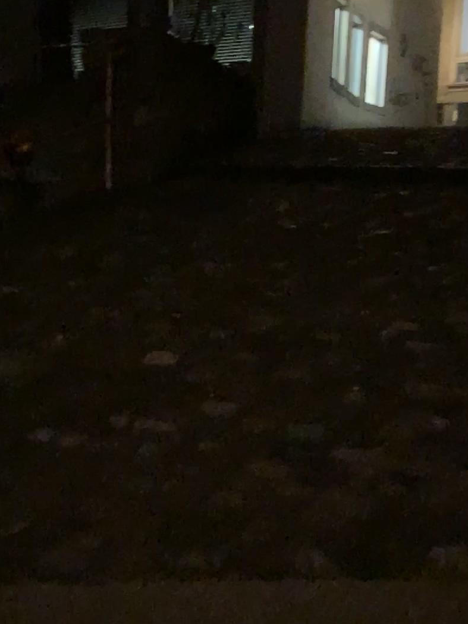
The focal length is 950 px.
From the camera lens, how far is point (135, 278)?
3.45 metres

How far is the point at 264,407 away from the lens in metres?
2.41

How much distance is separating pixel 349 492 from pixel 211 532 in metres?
0.35

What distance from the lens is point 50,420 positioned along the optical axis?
230 centimetres

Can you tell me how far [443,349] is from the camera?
2832 millimetres

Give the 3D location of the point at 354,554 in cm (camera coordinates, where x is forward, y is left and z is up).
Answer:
(175, -22, -45)

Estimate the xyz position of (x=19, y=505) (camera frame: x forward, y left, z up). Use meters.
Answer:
(1.86, 0.43, -0.39)

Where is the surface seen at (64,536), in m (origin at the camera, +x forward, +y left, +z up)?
(1.74, 0.32, -0.42)

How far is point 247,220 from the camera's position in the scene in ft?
14.4

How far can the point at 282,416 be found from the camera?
236 centimetres

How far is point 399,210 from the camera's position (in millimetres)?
4649

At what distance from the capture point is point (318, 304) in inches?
127

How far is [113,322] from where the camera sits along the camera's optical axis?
9.80ft
